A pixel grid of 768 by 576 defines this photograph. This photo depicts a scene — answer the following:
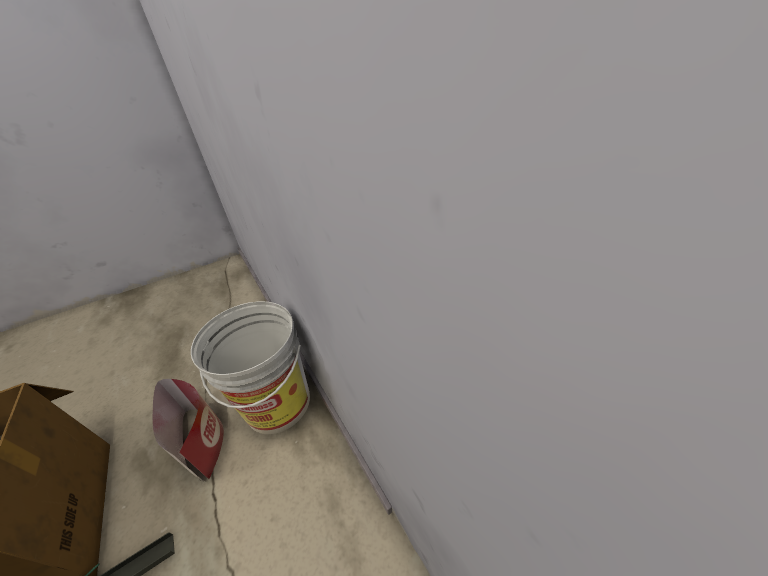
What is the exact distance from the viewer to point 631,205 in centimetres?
8.6

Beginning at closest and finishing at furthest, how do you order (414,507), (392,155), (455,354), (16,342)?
(392,155) < (455,354) < (414,507) < (16,342)

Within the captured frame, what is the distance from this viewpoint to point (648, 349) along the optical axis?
0.320ft

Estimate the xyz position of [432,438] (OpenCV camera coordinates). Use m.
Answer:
(0.047, 0.147, 0.293)

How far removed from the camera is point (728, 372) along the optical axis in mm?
83

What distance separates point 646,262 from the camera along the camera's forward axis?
89 millimetres

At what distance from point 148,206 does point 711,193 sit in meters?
1.656

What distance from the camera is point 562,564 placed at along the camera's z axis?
0.188m

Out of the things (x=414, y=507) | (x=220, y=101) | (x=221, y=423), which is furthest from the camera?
(x=221, y=423)

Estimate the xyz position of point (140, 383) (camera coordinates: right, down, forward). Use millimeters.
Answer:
(-805, 316, 996)

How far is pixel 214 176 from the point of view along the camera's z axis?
1.201 metres

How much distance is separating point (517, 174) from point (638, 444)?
111mm

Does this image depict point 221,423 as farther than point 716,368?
Yes

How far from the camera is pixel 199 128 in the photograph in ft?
3.204

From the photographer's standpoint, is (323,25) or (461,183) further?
(323,25)

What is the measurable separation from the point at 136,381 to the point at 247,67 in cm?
110.3

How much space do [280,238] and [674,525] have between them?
0.556 metres

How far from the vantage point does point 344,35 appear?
166 mm

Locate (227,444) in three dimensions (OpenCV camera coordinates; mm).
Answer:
(-430, 430, 827)

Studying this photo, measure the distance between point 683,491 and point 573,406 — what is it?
0.130ft

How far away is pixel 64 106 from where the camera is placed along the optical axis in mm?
1017

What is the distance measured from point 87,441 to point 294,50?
1038 mm
